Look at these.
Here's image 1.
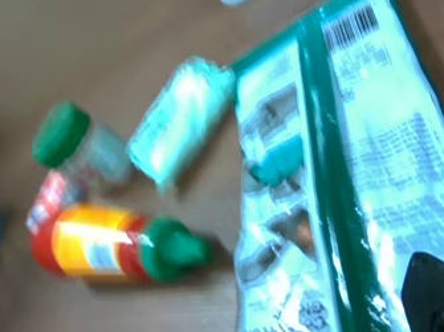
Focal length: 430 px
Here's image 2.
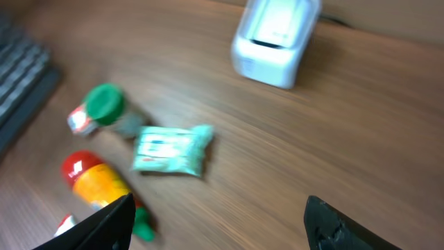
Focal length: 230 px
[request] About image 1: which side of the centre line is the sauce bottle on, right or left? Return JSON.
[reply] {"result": "left"}
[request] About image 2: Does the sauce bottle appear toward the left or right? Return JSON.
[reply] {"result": "left"}
